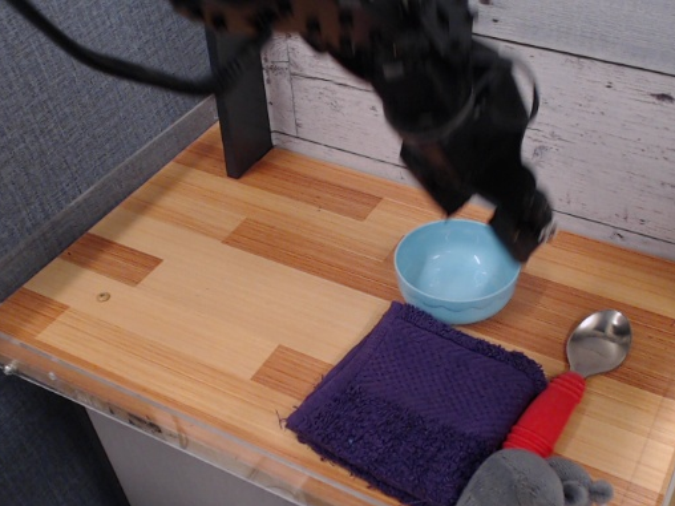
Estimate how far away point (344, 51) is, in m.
0.316
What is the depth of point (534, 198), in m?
0.360
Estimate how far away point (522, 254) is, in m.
0.401
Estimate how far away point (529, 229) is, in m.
0.378
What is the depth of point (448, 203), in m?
0.449
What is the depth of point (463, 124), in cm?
33.9
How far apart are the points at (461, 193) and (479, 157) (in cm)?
8.1
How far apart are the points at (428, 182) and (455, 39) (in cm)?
11.9
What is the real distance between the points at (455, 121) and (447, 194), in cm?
10.8
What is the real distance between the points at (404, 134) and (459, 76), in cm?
3.3
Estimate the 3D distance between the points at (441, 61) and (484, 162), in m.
0.067
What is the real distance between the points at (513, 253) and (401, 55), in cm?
12.5
